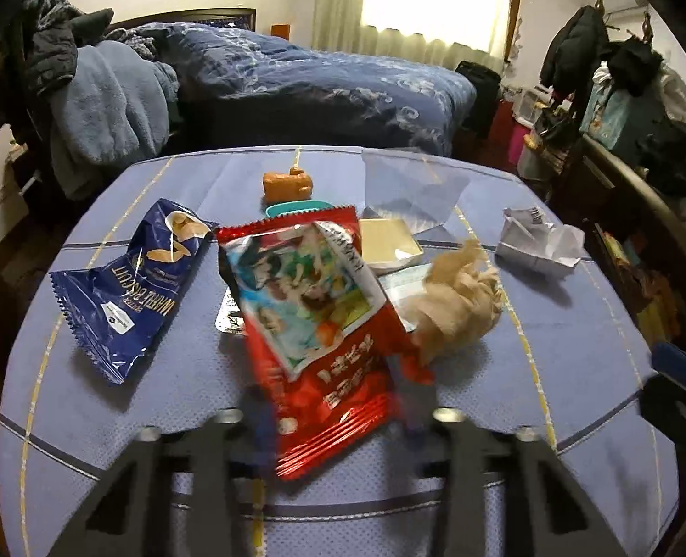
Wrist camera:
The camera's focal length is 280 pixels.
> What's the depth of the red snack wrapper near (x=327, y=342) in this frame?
I'd say 0.108 m.
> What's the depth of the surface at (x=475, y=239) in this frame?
I'd say 0.224 m.
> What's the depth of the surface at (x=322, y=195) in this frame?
I'd say 0.242 m.
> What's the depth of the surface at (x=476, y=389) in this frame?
I'd say 0.132 m.
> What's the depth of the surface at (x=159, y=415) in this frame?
I'd say 0.102 m.
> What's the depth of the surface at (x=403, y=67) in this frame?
I'd say 0.601 m.
